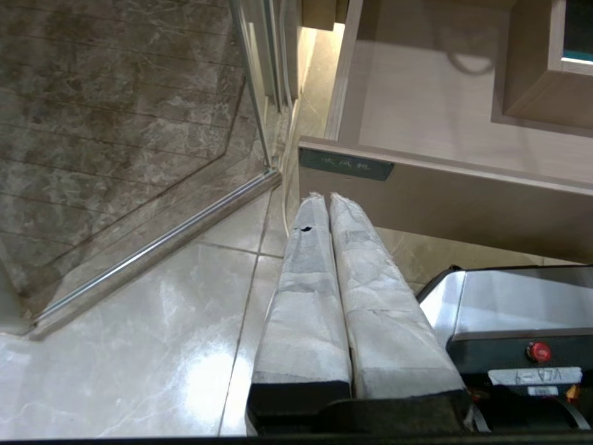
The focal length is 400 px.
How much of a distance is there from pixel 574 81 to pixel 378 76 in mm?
258

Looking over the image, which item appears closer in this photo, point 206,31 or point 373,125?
point 373,125

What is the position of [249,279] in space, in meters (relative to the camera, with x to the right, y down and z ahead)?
(-0.096, 0.114, 0.797)

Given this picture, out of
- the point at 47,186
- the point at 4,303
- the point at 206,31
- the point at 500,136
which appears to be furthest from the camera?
the point at 206,31

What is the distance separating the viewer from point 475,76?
0.63 meters

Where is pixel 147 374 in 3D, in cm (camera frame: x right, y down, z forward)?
(-28.2, 28.7, 74.4)

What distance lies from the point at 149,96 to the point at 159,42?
14.1cm

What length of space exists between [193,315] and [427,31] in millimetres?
652

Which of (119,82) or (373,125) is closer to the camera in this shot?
(373,125)

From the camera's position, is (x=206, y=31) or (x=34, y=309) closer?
(x=34, y=309)

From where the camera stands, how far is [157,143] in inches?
33.63

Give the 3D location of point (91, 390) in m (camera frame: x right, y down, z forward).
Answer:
(-0.387, 0.315, 0.737)

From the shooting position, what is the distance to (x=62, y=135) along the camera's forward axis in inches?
33.71

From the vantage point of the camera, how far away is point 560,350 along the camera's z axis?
1.819ft

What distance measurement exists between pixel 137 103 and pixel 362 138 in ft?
1.79

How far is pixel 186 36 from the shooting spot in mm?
926

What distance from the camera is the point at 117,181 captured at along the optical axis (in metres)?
0.83

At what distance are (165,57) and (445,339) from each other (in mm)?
823

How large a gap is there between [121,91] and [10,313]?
19.88 inches

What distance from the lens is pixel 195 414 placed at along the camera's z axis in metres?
0.73

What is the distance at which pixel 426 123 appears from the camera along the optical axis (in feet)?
2.00

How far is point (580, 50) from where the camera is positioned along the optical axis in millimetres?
677

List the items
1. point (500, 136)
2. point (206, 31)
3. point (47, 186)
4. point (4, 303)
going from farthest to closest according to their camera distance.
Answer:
point (206, 31) → point (47, 186) → point (4, 303) → point (500, 136)
